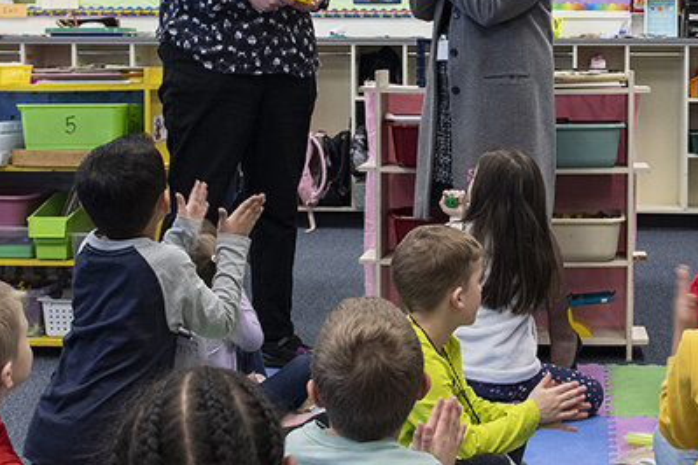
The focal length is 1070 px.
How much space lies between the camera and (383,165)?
3.30 meters

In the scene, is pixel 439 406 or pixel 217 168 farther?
pixel 217 168

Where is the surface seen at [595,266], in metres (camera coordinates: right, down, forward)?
(0.76, 0.11, 3.26)

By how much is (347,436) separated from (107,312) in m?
0.82

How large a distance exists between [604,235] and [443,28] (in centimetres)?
79

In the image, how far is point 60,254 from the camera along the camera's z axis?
346cm

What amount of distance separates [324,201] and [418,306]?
13.8ft

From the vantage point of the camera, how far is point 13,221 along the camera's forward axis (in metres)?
3.54

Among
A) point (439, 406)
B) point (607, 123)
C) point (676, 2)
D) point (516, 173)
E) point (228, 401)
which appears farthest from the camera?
point (676, 2)

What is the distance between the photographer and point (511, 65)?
2.84 meters

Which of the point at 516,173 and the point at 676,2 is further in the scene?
the point at 676,2

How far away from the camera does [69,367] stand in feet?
6.75

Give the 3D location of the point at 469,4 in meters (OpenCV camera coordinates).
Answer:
(0.31, -0.60, 2.77)

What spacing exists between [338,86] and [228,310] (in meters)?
4.31

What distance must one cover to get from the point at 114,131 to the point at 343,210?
9.25 feet

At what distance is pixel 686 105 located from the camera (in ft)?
18.4

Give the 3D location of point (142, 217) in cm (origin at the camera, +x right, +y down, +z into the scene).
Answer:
(-39, -3, 215)

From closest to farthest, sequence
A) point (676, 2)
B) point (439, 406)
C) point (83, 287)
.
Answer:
point (439, 406) < point (83, 287) < point (676, 2)

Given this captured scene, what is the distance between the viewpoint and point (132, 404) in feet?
3.32

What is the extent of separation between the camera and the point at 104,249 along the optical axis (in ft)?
6.93

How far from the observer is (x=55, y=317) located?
3.49 metres

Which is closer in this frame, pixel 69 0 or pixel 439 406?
pixel 439 406

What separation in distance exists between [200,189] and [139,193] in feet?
0.60
